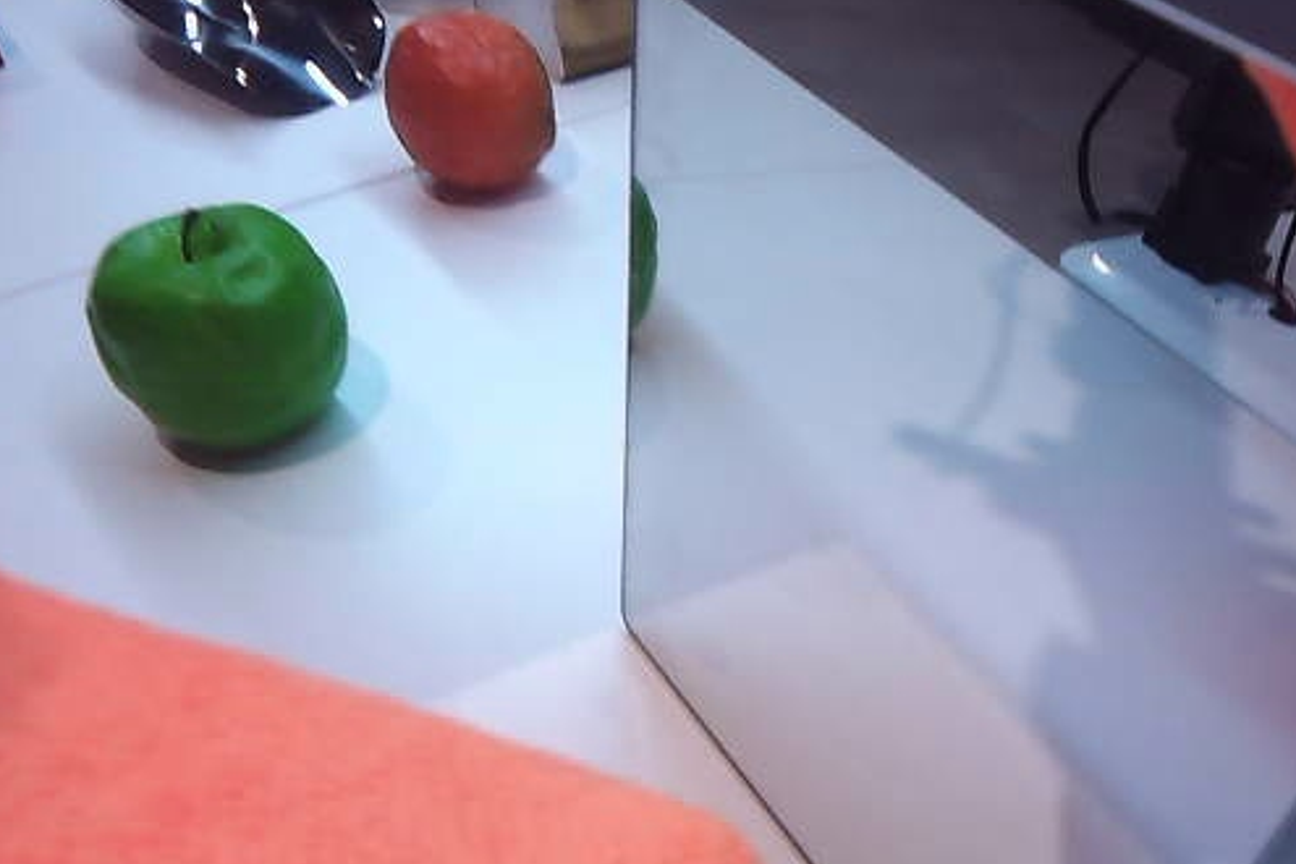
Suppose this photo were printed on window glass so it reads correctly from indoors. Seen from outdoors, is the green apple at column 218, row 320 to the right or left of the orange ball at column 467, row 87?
right

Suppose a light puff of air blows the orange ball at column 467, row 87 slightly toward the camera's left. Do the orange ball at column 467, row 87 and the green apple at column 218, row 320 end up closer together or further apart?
closer together

